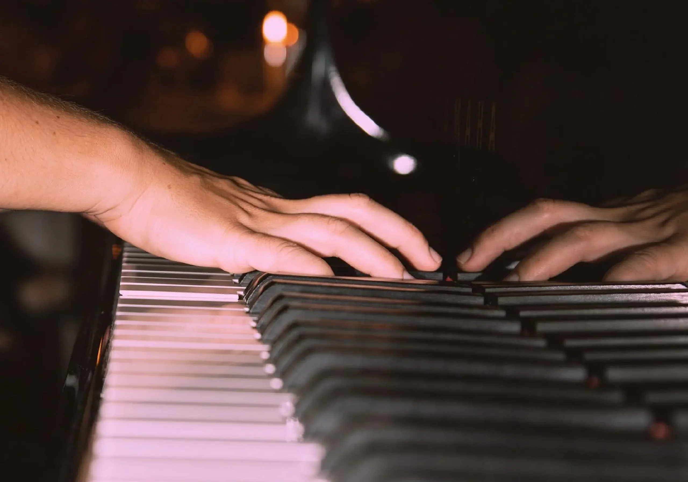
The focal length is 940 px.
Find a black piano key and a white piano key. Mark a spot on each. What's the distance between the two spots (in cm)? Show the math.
Black piano key: pixel (473, 415), depth ≈ 23.2 cm
White piano key: pixel (206, 449), depth ≈ 22.8 cm
Offset across the image ≈ 6.6 cm
Depth offset = 23.2 - 22.8 = 0.4 cm
Total distance = √(offset across the image² + depth offset²) = √(6.6² + 0.4²) = 6.6 cm
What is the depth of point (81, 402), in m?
0.243
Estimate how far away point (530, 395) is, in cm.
23.9
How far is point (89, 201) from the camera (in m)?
0.346
